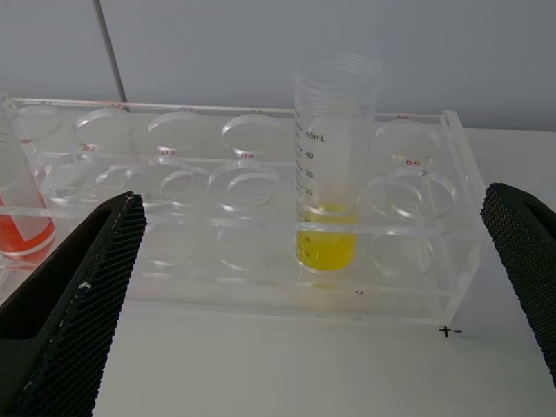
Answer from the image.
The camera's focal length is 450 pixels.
> What's the front-to-back distance from the yellow-pigment tube seen at (327, 195) to the surface at (414, 275), relative to the camera in millimetres?
I'd say 59 mm.
> the depth at the surface at (14, 83) in millimetres?
Its depth is about 358 mm.
> What's the distance between the surface at (362, 141) and the surface at (414, 275) in millimetres?
Around 100 mm.
> What's the distance to the surface at (550, 65) from the camera position in millimetres?
It's about 326 mm away.
> Please report the distance between the lens and the surface at (74, 258). Give it in millimetres.
It's about 97 mm away.
> Work out how far the surface at (119, 279) is from the camera's viewpoint. Give it in millimetres.
It's 105 mm away.
> Range to the surface at (545, 230) in millimetres?
Roughly 99 mm from the viewpoint.
> How far is the surface at (362, 141) from where the picture was taken in millimetres?
Approximately 163 mm.
